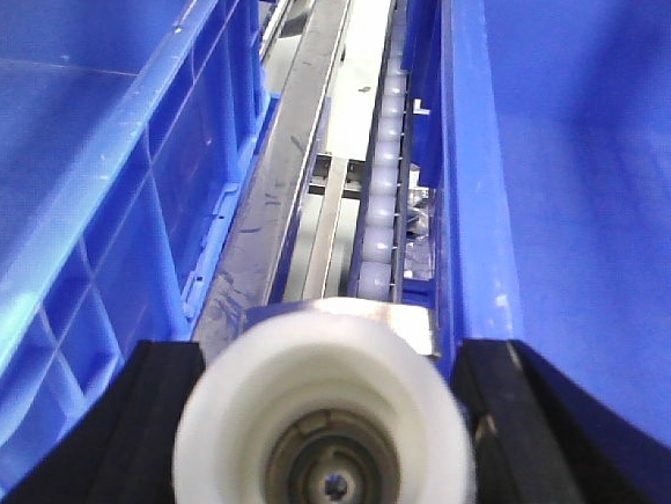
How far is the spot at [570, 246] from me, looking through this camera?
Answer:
40.9 centimeters, roughly.
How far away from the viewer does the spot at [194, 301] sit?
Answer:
35.9 centimeters or so.
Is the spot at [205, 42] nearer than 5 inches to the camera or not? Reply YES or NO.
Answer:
NO
